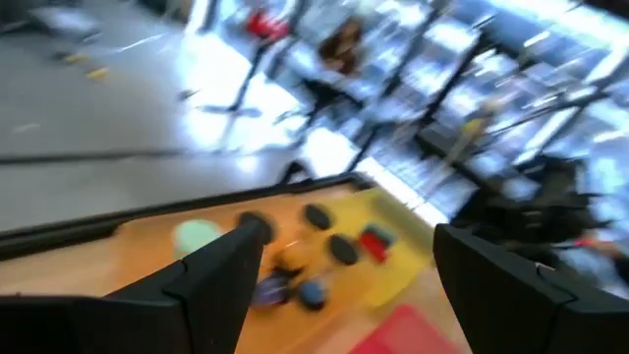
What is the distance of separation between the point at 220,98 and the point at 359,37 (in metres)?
1.493

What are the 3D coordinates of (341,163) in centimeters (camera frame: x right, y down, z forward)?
(25.5, -17.3, 337.2)

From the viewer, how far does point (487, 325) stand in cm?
7.7

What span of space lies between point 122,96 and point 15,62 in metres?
0.599

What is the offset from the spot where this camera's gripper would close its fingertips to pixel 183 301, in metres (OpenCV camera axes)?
(-0.035, 0.003, -0.051)

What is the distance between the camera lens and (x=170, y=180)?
1828 mm

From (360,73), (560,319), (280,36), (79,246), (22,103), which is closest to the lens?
(560,319)

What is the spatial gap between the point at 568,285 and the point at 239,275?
0.075 metres

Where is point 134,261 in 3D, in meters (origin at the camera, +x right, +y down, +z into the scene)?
(-0.184, 0.081, 0.316)

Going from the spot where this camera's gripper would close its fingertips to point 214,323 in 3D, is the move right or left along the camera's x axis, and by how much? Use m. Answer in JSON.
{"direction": "left", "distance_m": 0.033}

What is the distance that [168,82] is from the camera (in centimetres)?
294.7

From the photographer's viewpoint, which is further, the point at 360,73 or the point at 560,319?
the point at 360,73

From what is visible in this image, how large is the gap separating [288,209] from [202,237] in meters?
0.209

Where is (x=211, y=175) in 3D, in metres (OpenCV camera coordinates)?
(-0.692, -0.030, 2.083)

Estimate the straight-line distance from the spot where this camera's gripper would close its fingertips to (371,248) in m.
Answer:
0.492

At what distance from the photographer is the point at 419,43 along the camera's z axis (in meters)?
3.125

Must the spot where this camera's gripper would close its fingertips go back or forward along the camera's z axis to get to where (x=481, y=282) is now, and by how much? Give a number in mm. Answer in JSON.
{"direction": "back", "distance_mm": 31}

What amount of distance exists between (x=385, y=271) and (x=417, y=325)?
0.156 m

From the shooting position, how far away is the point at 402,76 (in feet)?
10.667

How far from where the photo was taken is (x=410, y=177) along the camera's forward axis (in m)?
2.644

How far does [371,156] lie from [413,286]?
214.1 centimetres

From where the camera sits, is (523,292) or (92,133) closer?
(523,292)

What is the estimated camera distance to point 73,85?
7.032 ft

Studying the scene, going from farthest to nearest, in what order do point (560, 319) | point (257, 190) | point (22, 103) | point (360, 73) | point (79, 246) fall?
point (360, 73) → point (22, 103) → point (257, 190) → point (79, 246) → point (560, 319)

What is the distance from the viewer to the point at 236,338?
8.5cm

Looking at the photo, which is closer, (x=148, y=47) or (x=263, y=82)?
(x=148, y=47)

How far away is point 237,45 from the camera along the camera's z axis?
169.81 inches
